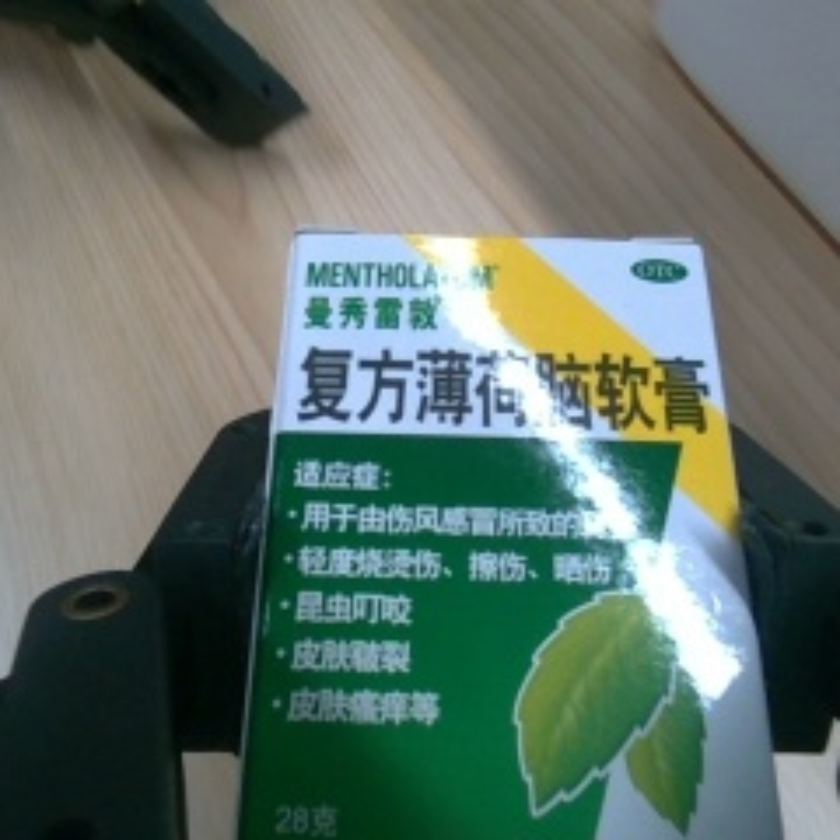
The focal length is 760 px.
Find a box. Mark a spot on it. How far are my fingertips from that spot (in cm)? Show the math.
Where the fingertips would meet: pixel (465, 463), depth ≈ 11.2 cm
Box: pixel (505, 663), depth ≈ 7.0 cm
Ahead = object depth - fingertip depth = 7.0 - 11.2 = -4.2 cm
Right of the fingertips ≈ 0.1 cm
Down from the fingertips ≈ 1.6 cm
Distance = sqrt(ahead^2 + right^2 + down^2) = sqrt((-4.2)^2 + 0.1^2 + 1.6^2) = 4.5 cm
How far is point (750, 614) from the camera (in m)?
0.072
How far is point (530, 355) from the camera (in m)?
0.082
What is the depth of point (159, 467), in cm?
15.7
